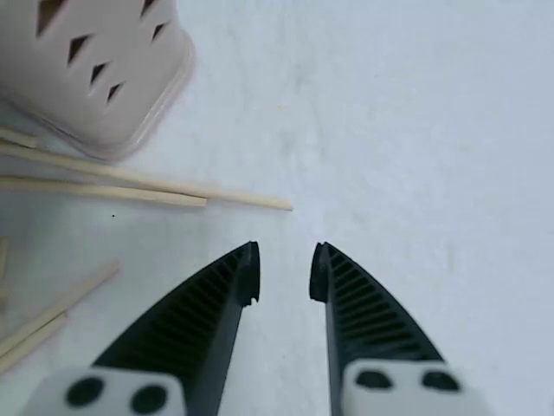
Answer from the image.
Camera-to-point at x=164, y=277 range? Approximately 7.1 inches.
In this picture, how far from the camera is the point at x=385, y=302? Around 4.1 inches.
What's the depth to the point at x=24, y=142? 7.0 inches or so.
What's the depth of the point at x=385, y=232 in this frame? I'd estimate 7.8 inches.
How far is the point at x=407, y=191 from me, looking through this camera? Approximately 7.9 inches.
Distance of the point at x=138, y=243 from the lens? 7.1 inches or so.
From where this photo was taken, how far away is the point at x=305, y=347? The camera is 7.3 inches from the point at x=305, y=347.
Any idea how far the point at x=407, y=191 is from the point at x=385, y=232? Approximately 1.0 inches.
